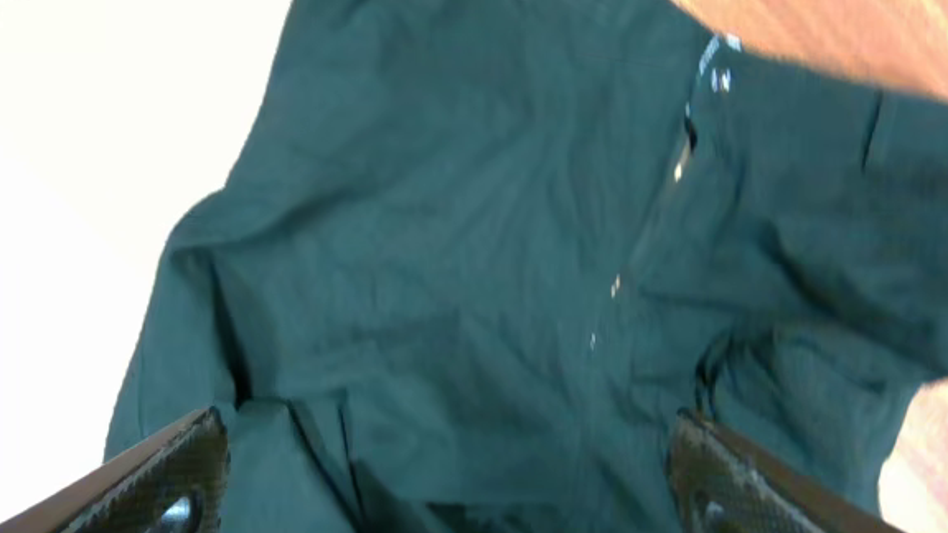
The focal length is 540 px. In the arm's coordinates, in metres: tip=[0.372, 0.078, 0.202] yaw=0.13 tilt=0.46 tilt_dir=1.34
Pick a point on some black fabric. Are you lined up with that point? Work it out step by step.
Black fabric: at (478, 276)
Going straight down, the gripper lands at: (387, 294)
Error right in the image ≈ 0.052 m
Error up in the image ≈ 0.009 m
Image right, in the arm's axes = (cos(yaw), sin(yaw)) = (cos(0.13), sin(0.13)) = (0.992, 0.130)
Image up, in the arm's axes = (-sin(yaw), cos(yaw)) = (-0.130, 0.992)
Move = error right × image right + error up × image up = 0.052 × (0.992, 0.130) + 0.009 × (-0.130, 0.992) = (0.050, 0.016) m
New position = tip + move = (0.372, 0.078) + (0.050, 0.016) = (0.422, 0.094) m
Distance to move = √(0.050² + 0.016²) = 0.052 m
Lined up (within 0.02 m)? 0.052 ≥ 0.02, so no
